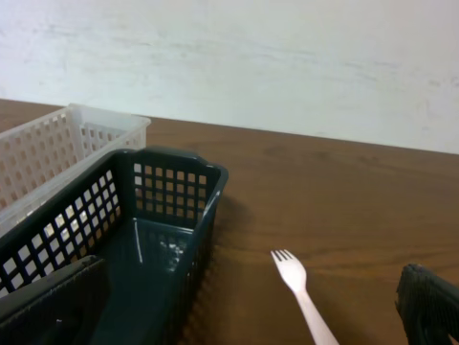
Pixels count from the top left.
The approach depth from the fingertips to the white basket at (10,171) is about 23.4 cm.
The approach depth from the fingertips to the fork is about 16.6 cm.
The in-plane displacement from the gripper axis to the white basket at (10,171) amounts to 26.7 cm left and 6.9 cm down.
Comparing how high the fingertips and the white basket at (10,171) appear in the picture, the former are lower.
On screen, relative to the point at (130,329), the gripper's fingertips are higher.
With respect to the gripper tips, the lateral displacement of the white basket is 26.7 cm left.
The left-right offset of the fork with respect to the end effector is 4.1 cm right.
